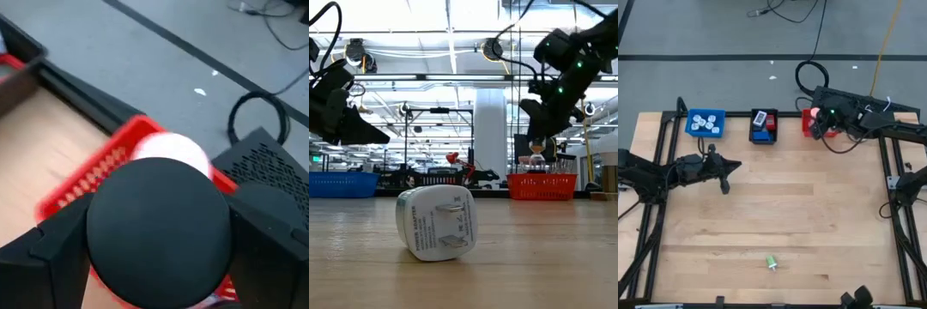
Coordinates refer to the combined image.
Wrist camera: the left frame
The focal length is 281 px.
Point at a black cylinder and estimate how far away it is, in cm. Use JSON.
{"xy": [160, 218], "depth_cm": 8.2}
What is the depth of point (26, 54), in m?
0.270
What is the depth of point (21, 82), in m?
0.259
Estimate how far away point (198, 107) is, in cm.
143.7
